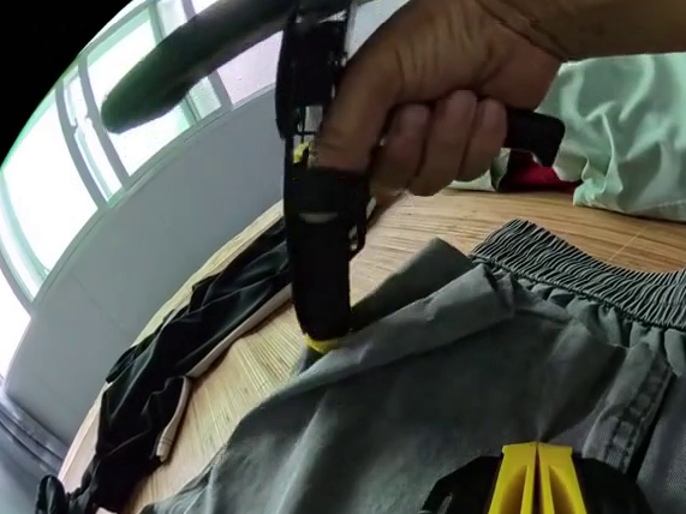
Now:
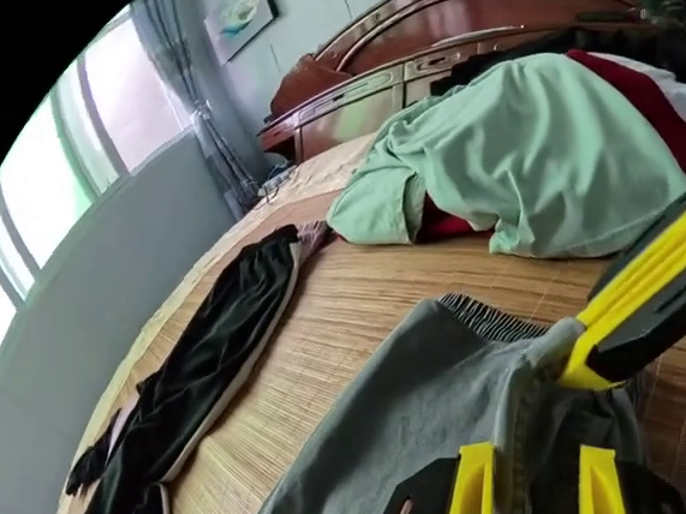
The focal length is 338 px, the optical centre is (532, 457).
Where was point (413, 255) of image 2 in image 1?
[493, 199]
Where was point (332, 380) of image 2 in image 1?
hidden
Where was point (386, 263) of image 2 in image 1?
[463, 204]
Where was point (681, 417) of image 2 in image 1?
out of view
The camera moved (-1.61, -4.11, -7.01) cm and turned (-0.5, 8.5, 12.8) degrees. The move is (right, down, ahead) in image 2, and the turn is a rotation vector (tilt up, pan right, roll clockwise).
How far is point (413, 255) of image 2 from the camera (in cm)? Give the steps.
Same point in image 1: (493, 199)
Lens distortion: too large to triangulate
Estimated depth ≈ 50.2 cm
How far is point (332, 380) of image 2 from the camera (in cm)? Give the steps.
Same point in image 1: hidden, so can't triangulate
Estimated depth ≈ 40.1 cm
